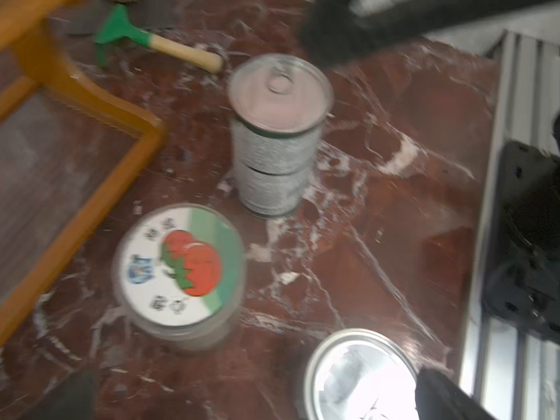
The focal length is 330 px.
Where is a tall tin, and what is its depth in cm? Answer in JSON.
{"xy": [278, 90], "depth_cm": 24.8}
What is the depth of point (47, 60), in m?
0.335
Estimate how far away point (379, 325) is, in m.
0.281
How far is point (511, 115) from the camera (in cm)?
40.7
